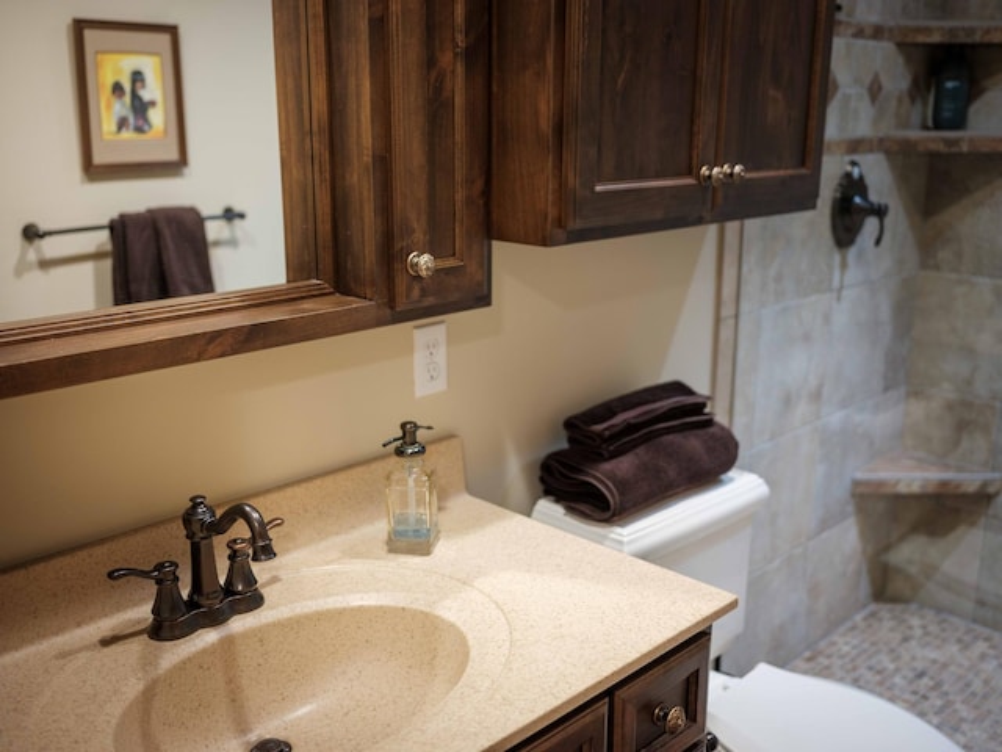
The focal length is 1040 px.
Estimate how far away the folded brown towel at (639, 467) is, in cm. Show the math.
Edges: (542, 492), (737, 458)
True span ~ 35.0 cm
Span in the image = sqrt((737 - 542)**2 + (492 - 458)**2) = 198 px
Depth = focal length * true span / span in the image = 1040 * 35.0 / 198 = 183.8 cm
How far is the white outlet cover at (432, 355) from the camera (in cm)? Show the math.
Edges: (430, 323), (430, 395)
True span ~ 11.9 cm
Span in the image = 395 - 323 = 72 px
Depth = focal length * true span / span in the image = 1040 * 11.9 / 72 = 171.9 cm
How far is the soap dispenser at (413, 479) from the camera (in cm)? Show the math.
Edges: (406, 420), (413, 554)
True span ~ 20.4 cm
Span in the image = sqrt((413 - 406)**2 + (554 - 420)**2) = 134 px
Depth = focal length * true span / span in the image = 1040 * 20.4 / 134 = 158.3 cm
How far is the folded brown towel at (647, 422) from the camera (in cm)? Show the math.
Edges: (567, 443), (707, 395)
True span ~ 27.0 cm
Span in the image = sqrt((707 - 567)**2 + (443 - 395)**2) = 148 px
Depth = focal length * true span / span in the image = 1040 * 27.0 / 148 = 189.7 cm
